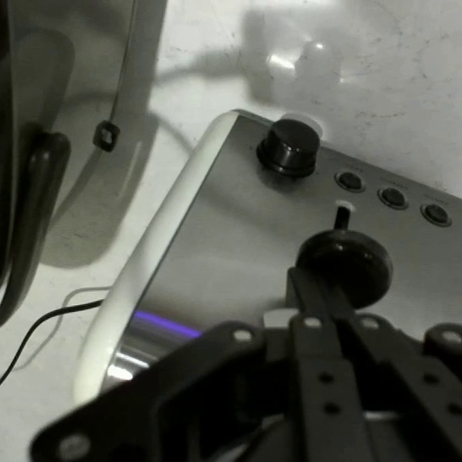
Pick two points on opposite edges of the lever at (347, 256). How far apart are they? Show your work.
Real span ≈ 2.9 cm
Edges: (320, 232), (387, 292)
Span in the image = √((387 − 320)² + (292 − 232)²) = 90 px
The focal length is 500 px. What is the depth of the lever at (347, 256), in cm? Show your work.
Depth = focal length × real span / span in the image = 500 × 2.9 / 90 = 16.1 cm
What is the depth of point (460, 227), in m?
0.240
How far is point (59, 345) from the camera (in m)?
0.562
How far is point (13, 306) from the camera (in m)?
0.255
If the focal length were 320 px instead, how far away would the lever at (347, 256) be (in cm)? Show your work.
Depth = focal length × real span / span in the image = 320 × 2.9 / 90 = 10.3 cm
